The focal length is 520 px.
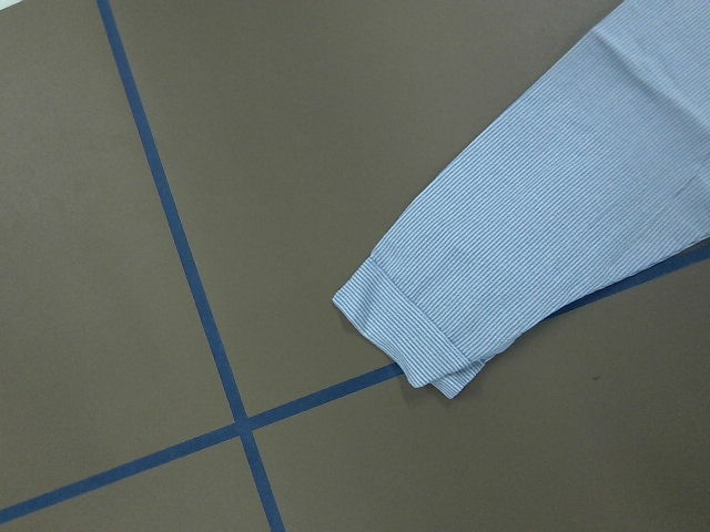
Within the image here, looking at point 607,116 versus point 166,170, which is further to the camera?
point 166,170

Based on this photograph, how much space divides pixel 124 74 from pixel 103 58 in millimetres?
25

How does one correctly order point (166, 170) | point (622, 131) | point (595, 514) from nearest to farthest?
point (595, 514)
point (622, 131)
point (166, 170)

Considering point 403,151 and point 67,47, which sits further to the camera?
point 67,47

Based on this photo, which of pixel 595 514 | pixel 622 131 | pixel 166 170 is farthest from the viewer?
pixel 166 170

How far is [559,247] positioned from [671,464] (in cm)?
17.0

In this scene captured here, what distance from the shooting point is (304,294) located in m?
0.394

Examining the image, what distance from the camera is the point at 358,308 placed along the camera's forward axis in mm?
385

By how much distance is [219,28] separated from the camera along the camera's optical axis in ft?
1.387

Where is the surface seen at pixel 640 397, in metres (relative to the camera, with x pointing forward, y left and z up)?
(0.366, -0.203, -0.091)

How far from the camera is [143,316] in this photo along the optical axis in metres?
0.403

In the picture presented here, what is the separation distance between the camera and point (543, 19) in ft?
1.315

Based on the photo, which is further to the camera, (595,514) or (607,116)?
(607,116)

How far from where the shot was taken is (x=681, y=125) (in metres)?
0.381

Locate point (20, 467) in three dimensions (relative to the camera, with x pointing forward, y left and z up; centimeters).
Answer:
(39.9, 26.1, -15.4)

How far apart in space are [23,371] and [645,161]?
0.503m

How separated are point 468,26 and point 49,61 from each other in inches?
13.72

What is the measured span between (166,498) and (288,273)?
0.630 feet

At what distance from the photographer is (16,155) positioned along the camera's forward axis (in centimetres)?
42.6

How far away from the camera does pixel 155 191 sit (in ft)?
1.354

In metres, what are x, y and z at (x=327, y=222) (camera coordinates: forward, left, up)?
(0.398, 0.021, 0.036)

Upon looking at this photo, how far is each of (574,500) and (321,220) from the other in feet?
0.895

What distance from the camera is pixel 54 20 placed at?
437mm
